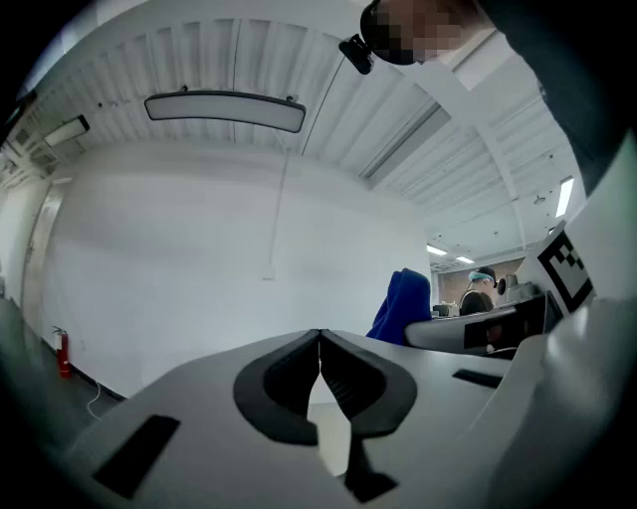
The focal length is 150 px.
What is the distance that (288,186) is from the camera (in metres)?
1.22

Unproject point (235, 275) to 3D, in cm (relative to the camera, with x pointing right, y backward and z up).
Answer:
(-56.5, -93.6, -13.0)

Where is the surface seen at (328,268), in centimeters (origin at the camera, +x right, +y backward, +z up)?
(7.7, -117.4, -9.7)

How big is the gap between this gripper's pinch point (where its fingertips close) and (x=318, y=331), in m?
0.01

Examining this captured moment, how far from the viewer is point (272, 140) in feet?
3.92

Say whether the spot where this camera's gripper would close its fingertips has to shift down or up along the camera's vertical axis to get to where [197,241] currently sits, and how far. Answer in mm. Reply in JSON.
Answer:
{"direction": "up", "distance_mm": 163}

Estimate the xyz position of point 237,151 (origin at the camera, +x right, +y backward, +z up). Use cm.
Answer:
(-75.9, -112.9, 97.9)

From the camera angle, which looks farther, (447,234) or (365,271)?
(447,234)

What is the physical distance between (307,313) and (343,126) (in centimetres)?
155.6

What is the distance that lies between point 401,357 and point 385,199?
6.094ft

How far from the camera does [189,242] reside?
864 mm

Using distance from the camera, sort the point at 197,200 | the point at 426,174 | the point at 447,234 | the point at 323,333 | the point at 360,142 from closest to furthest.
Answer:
the point at 323,333
the point at 197,200
the point at 360,142
the point at 426,174
the point at 447,234

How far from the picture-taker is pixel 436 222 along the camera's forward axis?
2.20 metres

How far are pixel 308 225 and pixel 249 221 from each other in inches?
17.97

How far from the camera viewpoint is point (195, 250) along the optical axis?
0.87 m

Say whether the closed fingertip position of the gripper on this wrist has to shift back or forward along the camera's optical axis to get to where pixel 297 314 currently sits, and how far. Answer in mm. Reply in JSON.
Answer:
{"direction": "forward", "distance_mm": 907}

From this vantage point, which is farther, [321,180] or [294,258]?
[321,180]

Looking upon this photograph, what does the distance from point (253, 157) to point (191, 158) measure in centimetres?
57.9

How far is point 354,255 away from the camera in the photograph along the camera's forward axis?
1.28 m

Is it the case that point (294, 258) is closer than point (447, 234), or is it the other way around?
point (294, 258)

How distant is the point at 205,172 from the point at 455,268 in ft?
21.05

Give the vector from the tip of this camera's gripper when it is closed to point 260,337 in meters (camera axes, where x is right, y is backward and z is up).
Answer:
(-0.402, -0.789, -0.490)

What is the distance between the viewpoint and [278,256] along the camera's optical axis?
3.488ft

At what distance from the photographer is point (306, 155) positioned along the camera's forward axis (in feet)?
4.45

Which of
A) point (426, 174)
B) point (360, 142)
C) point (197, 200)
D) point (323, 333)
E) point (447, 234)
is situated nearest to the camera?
point (323, 333)

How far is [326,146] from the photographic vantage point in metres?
1.25

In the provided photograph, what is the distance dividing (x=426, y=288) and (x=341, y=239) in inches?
46.14
